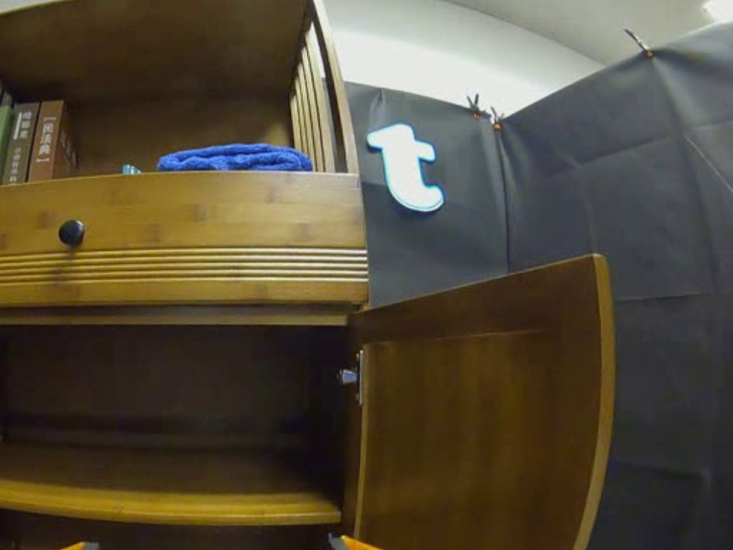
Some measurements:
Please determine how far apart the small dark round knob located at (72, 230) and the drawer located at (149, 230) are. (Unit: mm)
74 mm.
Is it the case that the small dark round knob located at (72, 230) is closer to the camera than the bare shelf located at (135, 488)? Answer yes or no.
Yes.
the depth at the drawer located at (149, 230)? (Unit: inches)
15.6 in.
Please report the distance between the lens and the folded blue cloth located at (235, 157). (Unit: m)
0.540 m.
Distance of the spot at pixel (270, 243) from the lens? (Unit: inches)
17.0 in.
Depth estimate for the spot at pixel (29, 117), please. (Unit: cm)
59.7 cm.
